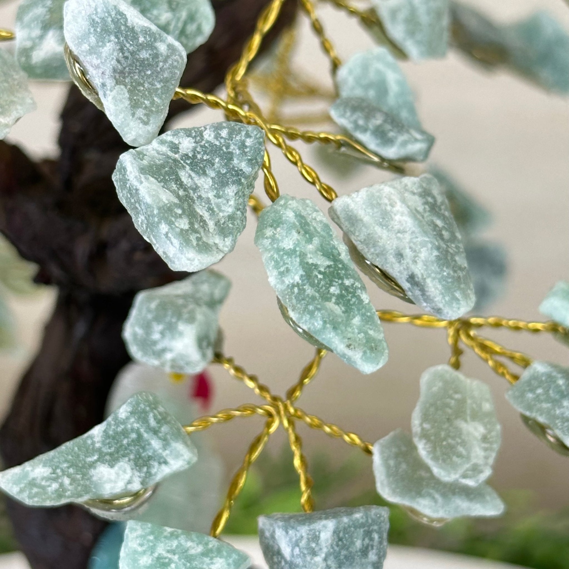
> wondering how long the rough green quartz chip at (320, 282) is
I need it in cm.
My estimate is 1.5cm.
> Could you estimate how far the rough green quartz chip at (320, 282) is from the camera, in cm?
Roughly 7.8cm.
